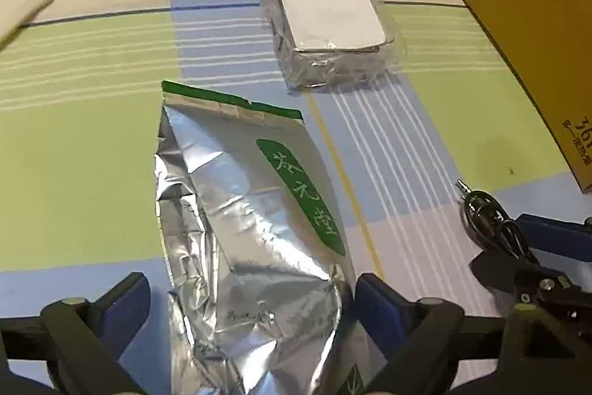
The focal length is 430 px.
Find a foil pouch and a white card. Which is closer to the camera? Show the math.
Foil pouch: at (251, 228), depth ≈ 13.5 cm
White card: at (334, 14), depth ≈ 23.7 cm
Depths: 13.5 < 23.7
Closer: foil pouch
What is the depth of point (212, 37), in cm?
25.8
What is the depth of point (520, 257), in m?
0.18
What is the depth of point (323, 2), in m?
0.24
